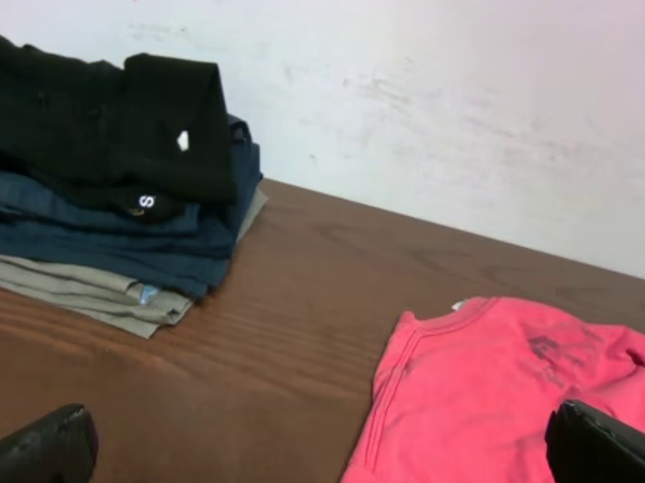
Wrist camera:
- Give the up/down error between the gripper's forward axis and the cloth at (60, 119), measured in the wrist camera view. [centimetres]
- up 1.0 cm
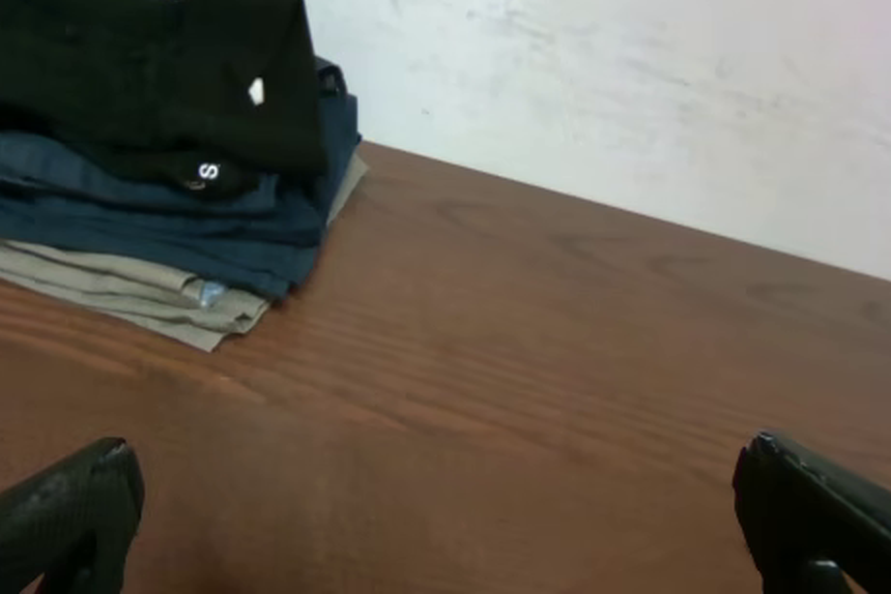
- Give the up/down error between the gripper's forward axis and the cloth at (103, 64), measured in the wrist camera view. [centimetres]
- up 0.8 cm
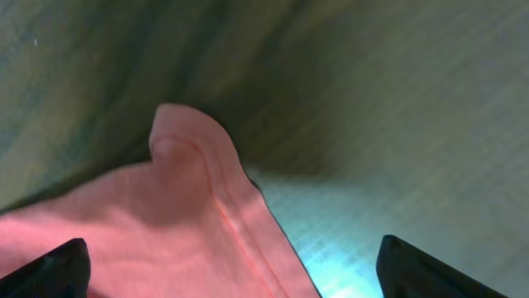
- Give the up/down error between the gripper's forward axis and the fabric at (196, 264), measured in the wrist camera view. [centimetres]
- down 3.1 cm
